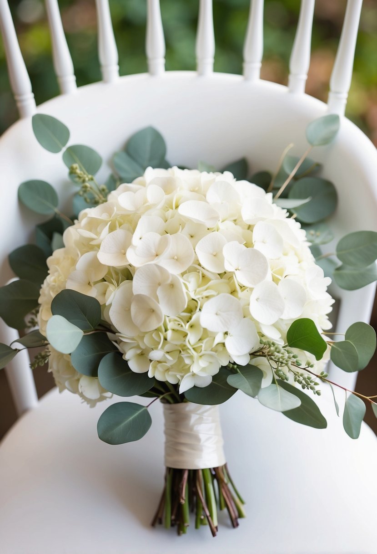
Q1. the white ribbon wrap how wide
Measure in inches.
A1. 2.1 inches

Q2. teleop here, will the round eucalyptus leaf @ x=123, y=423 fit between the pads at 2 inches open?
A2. Yes

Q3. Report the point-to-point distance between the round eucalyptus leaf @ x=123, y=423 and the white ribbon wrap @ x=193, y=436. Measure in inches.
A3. 3.2 inches

